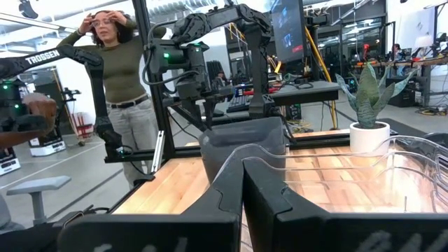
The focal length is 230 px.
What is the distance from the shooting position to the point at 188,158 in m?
0.799

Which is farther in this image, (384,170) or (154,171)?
(154,171)

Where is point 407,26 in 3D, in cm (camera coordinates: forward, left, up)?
(402.7, -332.7, 180.1)

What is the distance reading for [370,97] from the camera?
590 mm

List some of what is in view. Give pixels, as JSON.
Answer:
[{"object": "person", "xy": [115, 63]}]

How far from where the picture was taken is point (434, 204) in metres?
0.380

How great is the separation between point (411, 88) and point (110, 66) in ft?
15.700

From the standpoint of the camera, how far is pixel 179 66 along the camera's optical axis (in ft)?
1.769

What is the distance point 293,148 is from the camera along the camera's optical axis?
2.438 ft

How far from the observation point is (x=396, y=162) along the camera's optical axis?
54.7cm

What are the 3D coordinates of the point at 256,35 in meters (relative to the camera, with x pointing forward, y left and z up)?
(0.687, -0.105, 0.277)

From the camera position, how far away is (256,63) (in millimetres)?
710

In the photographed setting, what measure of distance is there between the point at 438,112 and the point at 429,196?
4.352 meters

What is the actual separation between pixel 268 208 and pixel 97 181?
3.267m

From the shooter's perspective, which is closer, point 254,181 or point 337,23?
point 254,181

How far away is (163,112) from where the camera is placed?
2.524 feet

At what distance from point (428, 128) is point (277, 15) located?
3.013 metres

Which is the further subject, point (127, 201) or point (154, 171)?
point (154, 171)
